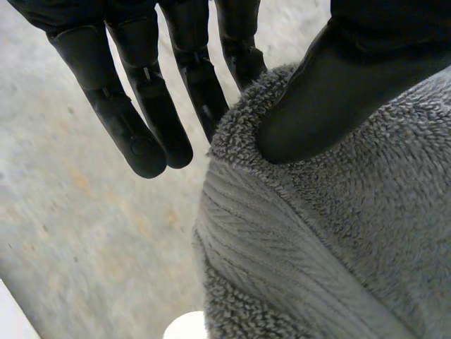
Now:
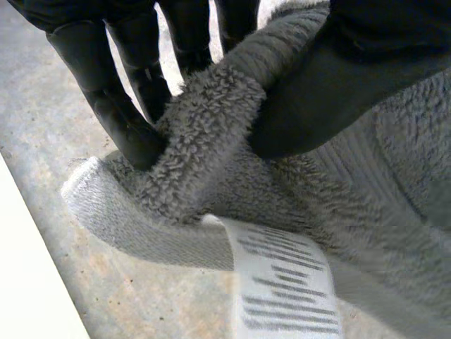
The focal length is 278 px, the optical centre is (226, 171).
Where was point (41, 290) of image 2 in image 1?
out of view
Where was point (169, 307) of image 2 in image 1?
[83, 250]
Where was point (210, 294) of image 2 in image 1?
[122, 237]
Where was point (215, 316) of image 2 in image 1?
[126, 255]
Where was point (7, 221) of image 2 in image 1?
out of view
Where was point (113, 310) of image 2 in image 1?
[27, 255]
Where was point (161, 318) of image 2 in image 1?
[76, 259]
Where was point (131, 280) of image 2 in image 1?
[45, 228]
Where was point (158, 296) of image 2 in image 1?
[72, 241]
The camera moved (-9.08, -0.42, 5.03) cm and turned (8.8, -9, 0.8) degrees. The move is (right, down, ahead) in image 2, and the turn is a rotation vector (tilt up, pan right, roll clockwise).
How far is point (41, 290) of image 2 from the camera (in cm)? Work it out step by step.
Match in image 1: out of view, so can't triangulate
Depth by eye ≈ 53.1 cm
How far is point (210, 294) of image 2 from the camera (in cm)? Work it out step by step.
Match in image 1: (122, 237)
Lens distortion: small
Corrected for the turn = (122, 237) rotated by (-8.8, 9, -0.8) degrees = (167, 281)
Disparity in x = 167 - 210 = -43 px
Pixels from centre = 167 - 226 = -59 px
Depth = (focal length × move right - pixels from centre × move ahead) / disparity = (278 × (-9.08) - (-59) × 5.03) / (-43) = (-2524.24 - (-296.77)) / (-43) = -2227.47 / (-43) = 51.8 cm
